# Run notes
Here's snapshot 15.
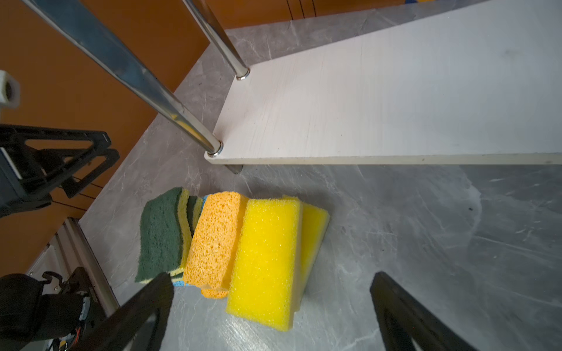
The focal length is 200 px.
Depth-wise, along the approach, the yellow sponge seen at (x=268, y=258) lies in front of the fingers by 0.08 m.
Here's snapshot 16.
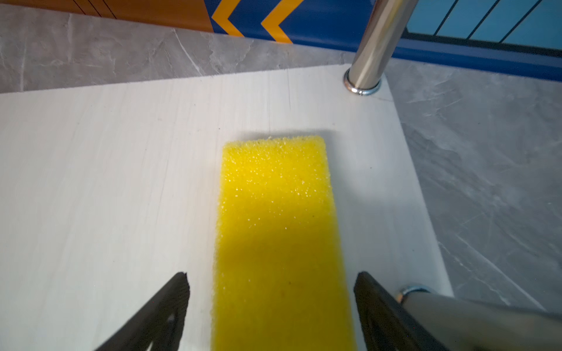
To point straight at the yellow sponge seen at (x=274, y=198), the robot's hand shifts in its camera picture up.
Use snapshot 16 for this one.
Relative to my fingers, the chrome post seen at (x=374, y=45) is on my right.
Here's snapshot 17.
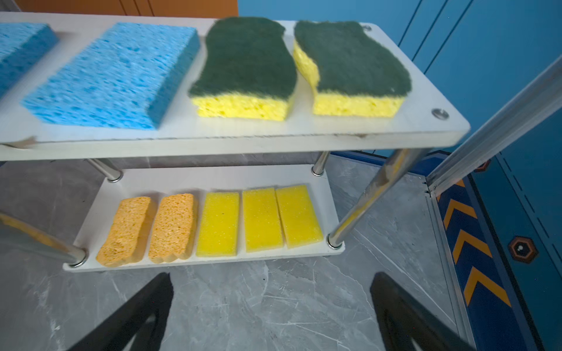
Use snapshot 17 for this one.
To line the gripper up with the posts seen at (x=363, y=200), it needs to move 0.11 m to the right.
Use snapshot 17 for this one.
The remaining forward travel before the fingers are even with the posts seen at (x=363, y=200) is 0.14 m.
